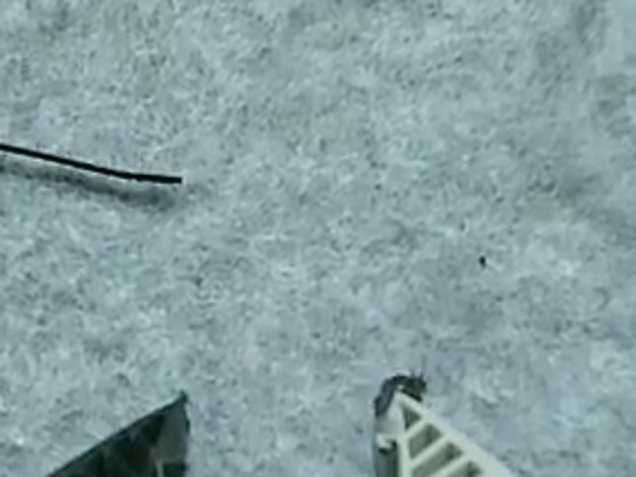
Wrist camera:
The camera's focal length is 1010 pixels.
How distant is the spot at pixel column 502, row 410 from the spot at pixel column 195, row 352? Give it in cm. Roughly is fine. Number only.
5

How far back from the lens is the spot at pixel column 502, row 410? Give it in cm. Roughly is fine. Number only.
15

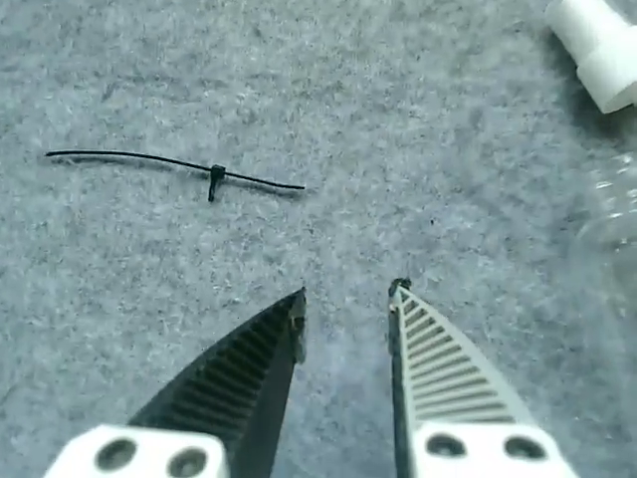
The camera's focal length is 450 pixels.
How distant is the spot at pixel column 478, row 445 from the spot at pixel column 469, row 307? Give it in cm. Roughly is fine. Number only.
9

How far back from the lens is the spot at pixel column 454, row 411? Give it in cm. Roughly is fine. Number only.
9

